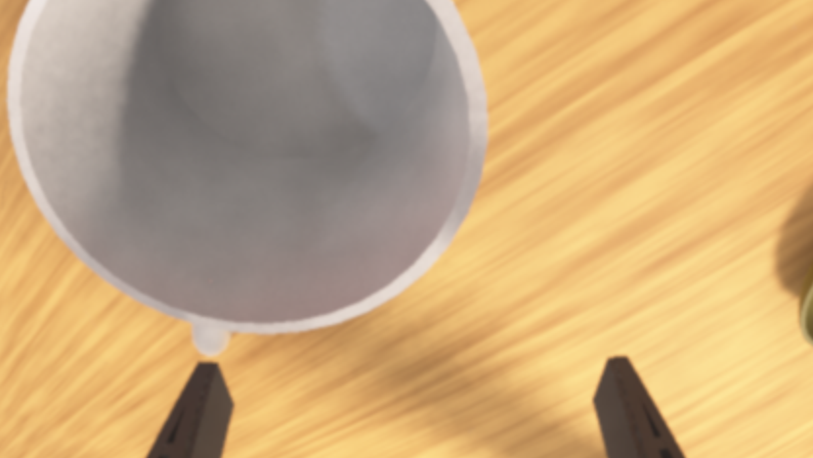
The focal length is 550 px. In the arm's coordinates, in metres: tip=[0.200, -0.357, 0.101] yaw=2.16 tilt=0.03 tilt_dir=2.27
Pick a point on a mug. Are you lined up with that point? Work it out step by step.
Mug: at (249, 106)
Where the gripper would land: (403, 174)
Error right in the picture ≈ -0.048 m
Error up in the picture ≈ 0.029 m
Picture right, in the arm's axes = (cos(yaw), sin(yaw)) = (cos(2.16), sin(2.16)) = (-0.556, 0.831)
Picture up, in the arm's axes = (-sin(yaw), cos(yaw)) = (-0.831, -0.556)
Move = error right · picture right + error up · picture up = -0.048 · (-0.556, 0.831) + 0.029 · (-0.831, -0.556) = (0.003, -0.056) m
Goal = tip + move = (0.200, -0.357) + (0.003, -0.056) = (0.203, -0.413) m
Length of the move = √(0.003² + (-0.056)²) = 0.056 m
Lined up (within 0.02 m)? 0.056 ≥ 0.02, so no
